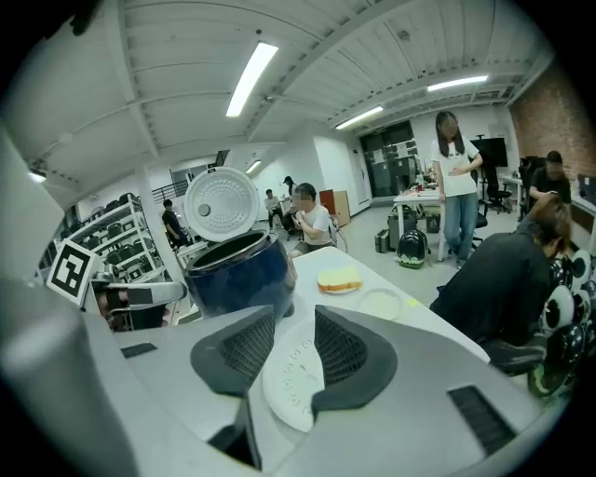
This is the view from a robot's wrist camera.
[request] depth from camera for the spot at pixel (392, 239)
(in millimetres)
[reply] 1691mm
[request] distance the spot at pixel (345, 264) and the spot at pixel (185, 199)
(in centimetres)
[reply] 63.7cm
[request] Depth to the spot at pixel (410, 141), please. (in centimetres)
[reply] 298.4cm
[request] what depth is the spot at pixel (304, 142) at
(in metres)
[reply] 3.170m
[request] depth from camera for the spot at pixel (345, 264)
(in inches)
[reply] 21.1in
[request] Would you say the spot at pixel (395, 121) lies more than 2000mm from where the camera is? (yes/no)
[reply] Yes
